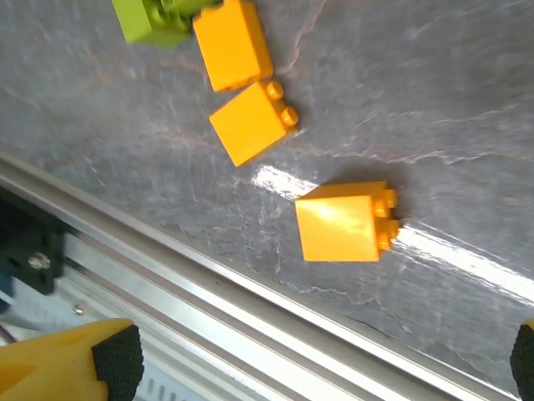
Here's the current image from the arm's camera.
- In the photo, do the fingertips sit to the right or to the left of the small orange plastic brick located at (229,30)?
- Right.
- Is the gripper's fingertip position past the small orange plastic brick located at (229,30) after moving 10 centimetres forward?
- No.
